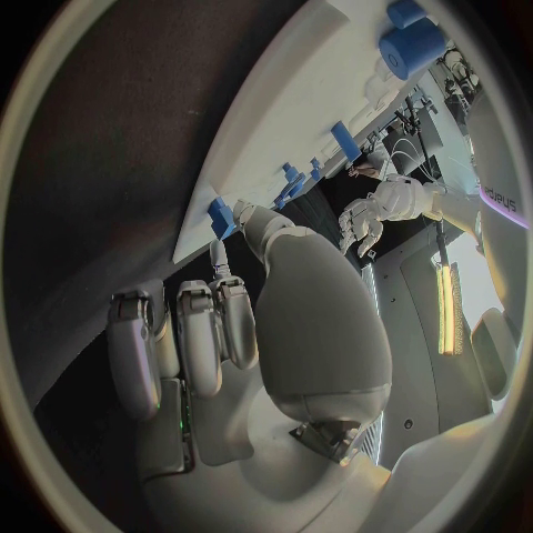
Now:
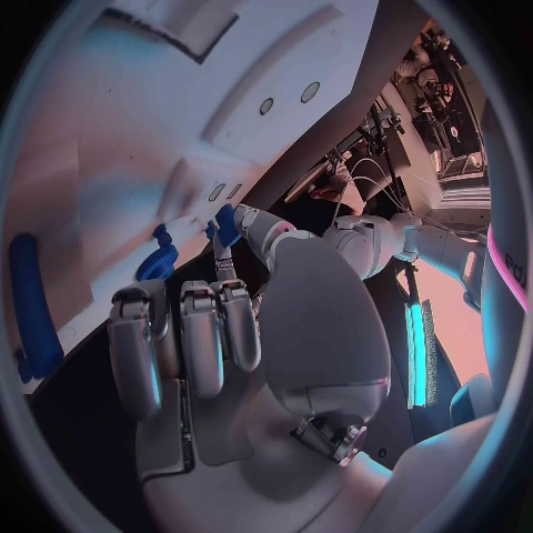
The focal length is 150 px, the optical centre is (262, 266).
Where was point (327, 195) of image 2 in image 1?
[364, 172]
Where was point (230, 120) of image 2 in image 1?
[360, 120]
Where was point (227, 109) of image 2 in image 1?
[360, 116]
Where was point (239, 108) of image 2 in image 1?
[364, 117]
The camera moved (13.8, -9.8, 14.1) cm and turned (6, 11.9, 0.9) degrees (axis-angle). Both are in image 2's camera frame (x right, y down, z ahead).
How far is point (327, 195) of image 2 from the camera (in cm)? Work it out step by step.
In image 1: (364, 172)
Lens distortion: too large to triangulate
Estimated depth ≈ 174.2 cm
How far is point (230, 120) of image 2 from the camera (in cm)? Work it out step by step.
In image 1: (360, 120)
Lens distortion: too large to triangulate
Estimated depth ≈ 7.7 cm
